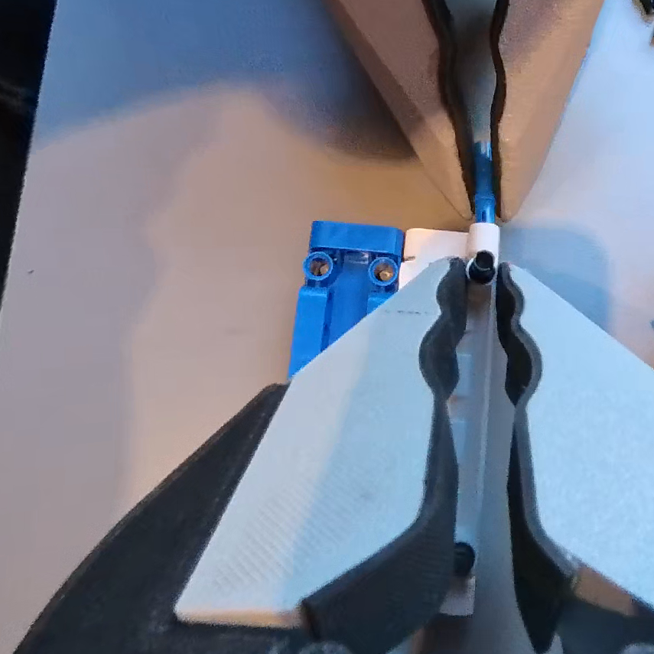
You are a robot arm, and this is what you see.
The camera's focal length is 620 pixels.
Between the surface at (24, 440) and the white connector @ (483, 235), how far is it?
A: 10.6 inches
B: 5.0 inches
B
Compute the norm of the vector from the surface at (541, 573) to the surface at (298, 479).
1.3 inches.
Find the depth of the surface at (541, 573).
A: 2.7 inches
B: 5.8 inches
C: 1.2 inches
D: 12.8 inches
A
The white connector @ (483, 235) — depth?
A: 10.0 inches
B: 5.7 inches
B
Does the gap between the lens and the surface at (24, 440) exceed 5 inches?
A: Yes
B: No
A
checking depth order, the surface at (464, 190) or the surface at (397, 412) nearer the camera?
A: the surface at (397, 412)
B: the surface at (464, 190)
A
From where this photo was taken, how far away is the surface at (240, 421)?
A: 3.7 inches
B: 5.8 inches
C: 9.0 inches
A
